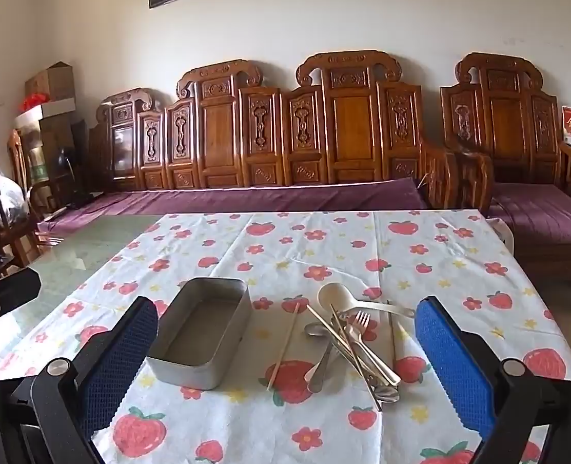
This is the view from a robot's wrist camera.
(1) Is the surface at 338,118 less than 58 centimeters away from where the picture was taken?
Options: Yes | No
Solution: No
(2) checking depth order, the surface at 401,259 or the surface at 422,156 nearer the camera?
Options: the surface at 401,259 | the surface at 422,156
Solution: the surface at 401,259
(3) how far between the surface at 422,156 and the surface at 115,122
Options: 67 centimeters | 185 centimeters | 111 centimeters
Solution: 185 centimeters
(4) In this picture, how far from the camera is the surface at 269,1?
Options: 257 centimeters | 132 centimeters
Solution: 132 centimeters
